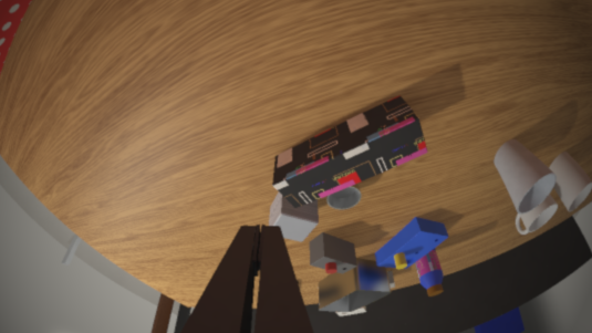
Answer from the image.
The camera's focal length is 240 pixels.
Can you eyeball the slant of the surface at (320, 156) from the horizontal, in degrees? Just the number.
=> 89
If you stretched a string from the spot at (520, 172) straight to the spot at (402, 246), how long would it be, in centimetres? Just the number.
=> 22.0
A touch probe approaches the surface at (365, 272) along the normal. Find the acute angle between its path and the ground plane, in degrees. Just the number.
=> 0
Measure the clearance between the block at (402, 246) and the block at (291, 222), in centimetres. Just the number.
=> 17.5
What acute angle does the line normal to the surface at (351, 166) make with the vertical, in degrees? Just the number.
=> 0
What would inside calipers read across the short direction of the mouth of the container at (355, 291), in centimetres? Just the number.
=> 8.9
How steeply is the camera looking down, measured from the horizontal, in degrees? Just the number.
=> 49
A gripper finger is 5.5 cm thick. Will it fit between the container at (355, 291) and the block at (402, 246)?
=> no
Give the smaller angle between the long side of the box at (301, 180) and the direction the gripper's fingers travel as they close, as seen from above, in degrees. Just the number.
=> 34
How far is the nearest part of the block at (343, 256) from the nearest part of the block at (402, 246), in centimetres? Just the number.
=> 6.1
